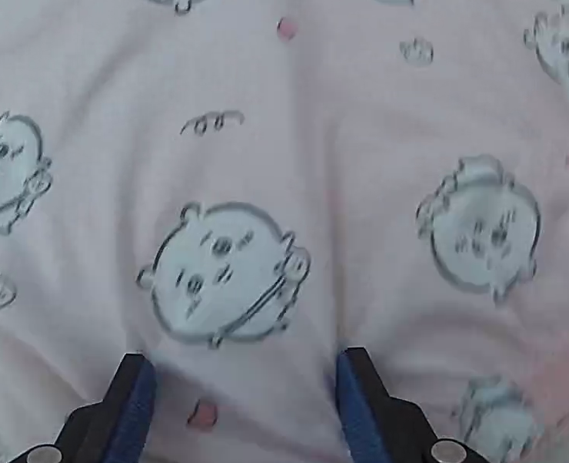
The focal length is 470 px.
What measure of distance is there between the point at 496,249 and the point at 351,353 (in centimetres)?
4.6

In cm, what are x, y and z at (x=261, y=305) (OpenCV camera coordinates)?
(-0.5, 1.7, 10.8)

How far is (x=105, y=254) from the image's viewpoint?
0.110 m

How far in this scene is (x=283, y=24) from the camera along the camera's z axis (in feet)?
0.416

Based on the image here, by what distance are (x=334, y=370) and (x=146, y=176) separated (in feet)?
0.214

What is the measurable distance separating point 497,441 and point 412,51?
0.349 feet

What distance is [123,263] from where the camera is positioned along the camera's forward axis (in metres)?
0.110

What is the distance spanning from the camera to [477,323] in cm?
10.8

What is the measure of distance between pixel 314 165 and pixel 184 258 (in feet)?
0.126

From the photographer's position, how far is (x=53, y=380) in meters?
0.104

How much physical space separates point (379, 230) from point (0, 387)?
105mm

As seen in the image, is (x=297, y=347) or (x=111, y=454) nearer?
(x=111, y=454)

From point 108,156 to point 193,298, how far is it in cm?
4.3

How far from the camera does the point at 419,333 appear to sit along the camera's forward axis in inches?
4.25

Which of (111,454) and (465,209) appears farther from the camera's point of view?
(465,209)

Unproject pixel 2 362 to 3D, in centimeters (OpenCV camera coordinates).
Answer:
(-7.2, 3.4, 10.4)

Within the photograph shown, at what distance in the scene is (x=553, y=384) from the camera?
0.343ft

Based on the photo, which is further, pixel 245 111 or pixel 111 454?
pixel 245 111

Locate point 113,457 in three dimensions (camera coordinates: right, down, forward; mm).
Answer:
(-30, 40, 74)

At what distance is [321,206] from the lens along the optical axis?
11.3cm

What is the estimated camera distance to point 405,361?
107mm
